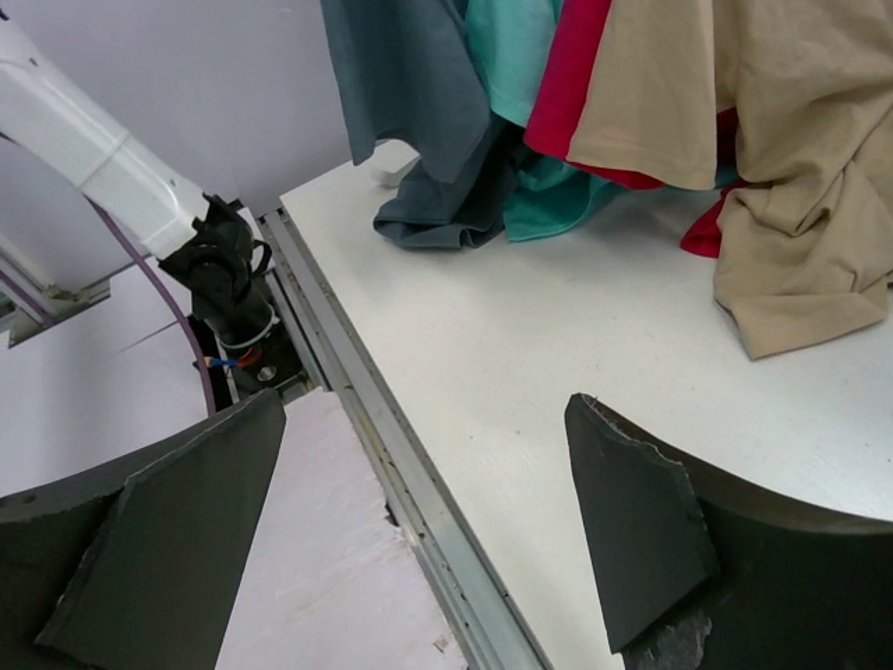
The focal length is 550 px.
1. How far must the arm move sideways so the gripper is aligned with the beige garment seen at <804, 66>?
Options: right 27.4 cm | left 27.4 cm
right 27.4 cm
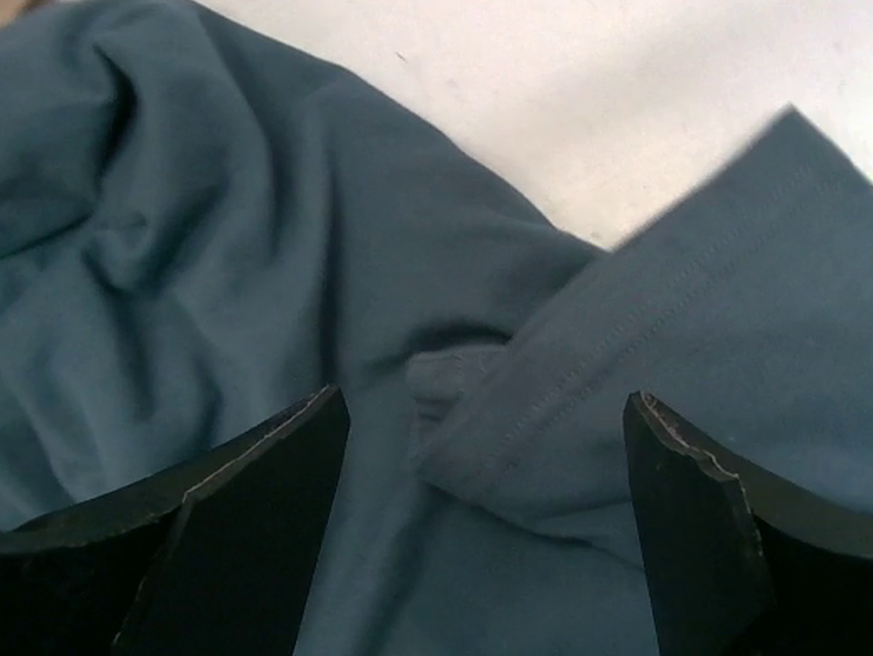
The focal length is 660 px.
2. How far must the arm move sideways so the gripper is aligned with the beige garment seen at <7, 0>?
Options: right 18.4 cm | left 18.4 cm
left 18.4 cm
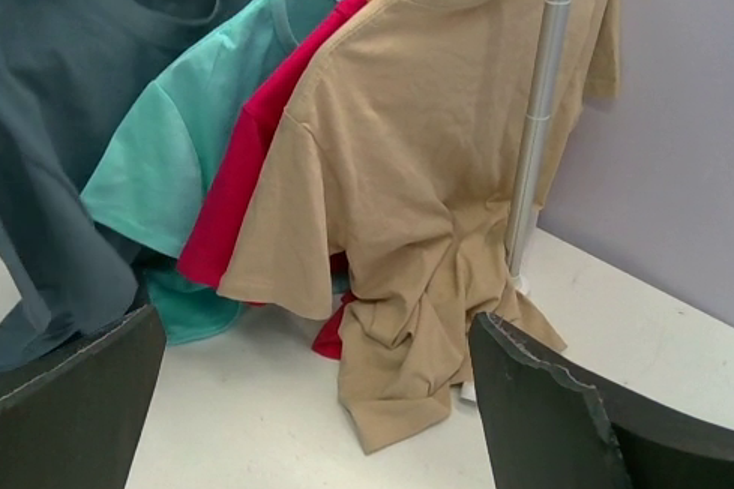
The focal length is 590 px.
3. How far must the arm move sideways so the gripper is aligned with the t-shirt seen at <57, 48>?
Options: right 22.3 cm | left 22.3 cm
left 22.3 cm
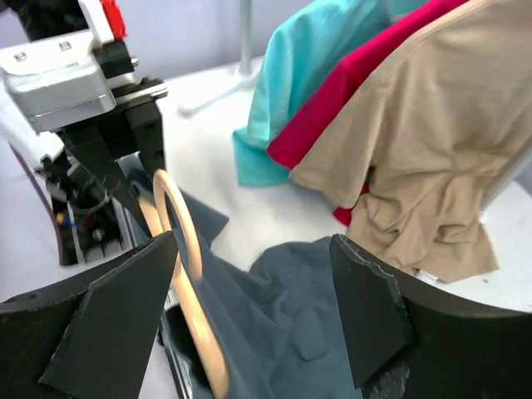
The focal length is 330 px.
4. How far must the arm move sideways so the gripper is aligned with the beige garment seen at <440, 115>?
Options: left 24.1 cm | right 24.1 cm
right 24.1 cm
